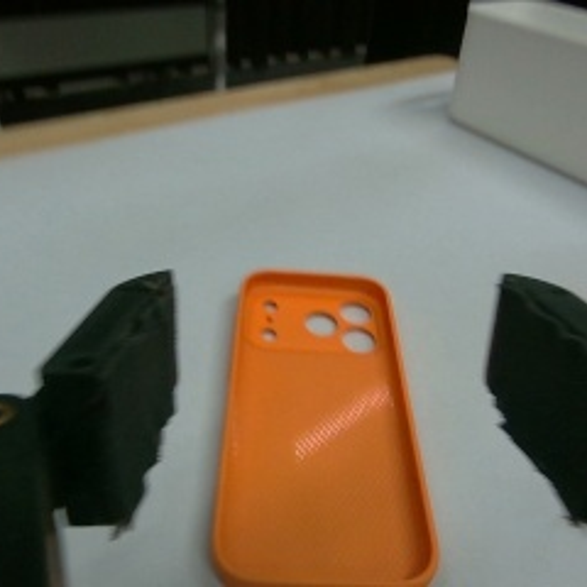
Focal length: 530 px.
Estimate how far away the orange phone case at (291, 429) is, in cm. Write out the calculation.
True size ≈ 7.6 cm
Endpoints: (223, 429), (412, 429)
Size in the image = 412 − 223 = 189 px
Distance from the camera = focal length × true size / size in the image = 530 × 7.6 / 189 = 21.3 cm
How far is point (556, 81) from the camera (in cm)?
39.6
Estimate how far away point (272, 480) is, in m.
0.20
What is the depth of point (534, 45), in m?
0.40
